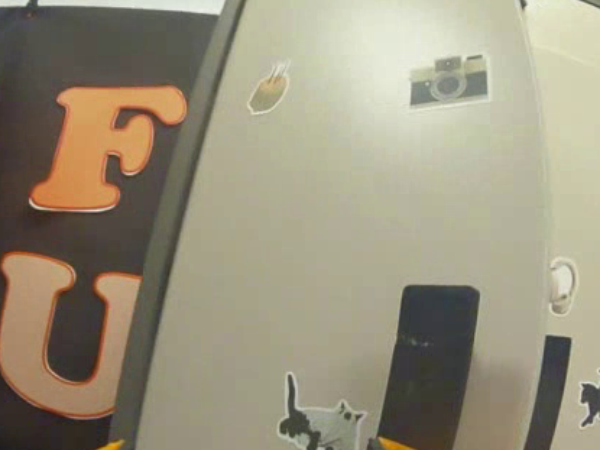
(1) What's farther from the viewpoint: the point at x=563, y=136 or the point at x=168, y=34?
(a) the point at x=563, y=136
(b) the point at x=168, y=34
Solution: b
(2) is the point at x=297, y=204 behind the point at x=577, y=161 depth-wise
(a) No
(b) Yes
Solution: a
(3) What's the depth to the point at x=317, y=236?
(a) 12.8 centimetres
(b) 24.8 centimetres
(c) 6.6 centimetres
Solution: b
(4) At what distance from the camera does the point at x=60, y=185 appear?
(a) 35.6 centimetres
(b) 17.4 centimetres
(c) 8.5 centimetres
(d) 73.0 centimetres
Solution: d
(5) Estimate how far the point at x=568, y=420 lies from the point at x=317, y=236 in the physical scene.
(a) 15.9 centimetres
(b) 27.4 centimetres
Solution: b
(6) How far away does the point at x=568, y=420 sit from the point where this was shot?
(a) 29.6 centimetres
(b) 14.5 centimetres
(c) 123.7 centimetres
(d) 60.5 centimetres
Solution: a
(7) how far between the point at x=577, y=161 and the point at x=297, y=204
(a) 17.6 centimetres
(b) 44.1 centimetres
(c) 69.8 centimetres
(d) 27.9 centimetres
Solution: d
